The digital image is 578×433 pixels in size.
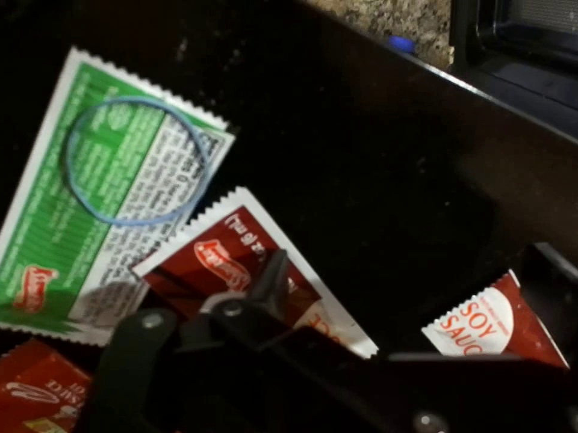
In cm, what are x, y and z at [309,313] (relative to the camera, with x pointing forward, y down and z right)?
(16.6, 3.7, 0.8)

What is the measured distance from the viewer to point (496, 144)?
0.143 m

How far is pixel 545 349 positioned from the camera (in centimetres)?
19.1

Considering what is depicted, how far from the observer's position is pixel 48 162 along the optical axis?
0.128 metres

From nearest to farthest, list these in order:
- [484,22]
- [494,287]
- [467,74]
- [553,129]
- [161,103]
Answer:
[161,103], [553,129], [494,287], [484,22], [467,74]

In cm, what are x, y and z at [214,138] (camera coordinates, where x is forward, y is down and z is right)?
(13.0, -2.3, -2.1)

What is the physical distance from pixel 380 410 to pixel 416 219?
93 mm

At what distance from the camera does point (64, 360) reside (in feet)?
0.524

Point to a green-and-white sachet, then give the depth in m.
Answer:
(50,228), 0.138 m

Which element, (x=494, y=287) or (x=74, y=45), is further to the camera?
(x=494, y=287)

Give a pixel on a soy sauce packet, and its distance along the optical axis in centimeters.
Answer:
(478, 325), 18.1 centimeters

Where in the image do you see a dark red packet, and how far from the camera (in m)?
[198,264], 0.150 m

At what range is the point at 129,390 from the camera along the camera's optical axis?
8.7 centimetres

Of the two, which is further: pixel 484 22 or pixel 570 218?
pixel 484 22

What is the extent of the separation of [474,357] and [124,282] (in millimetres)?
110

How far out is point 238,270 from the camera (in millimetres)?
153

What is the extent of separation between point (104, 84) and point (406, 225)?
103mm

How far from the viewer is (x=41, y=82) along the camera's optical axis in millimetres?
118

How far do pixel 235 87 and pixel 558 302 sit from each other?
4.57 inches

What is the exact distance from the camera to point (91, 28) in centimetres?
11.4
